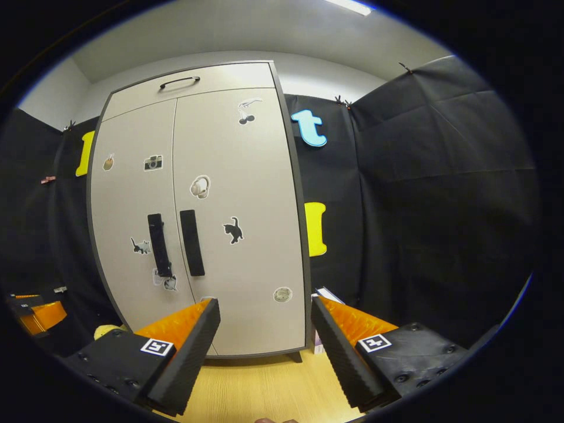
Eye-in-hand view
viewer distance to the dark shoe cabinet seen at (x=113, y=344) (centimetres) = no dark shoe cabinet visible
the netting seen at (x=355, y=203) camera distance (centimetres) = no netting in view
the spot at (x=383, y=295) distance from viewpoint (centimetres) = 87.6
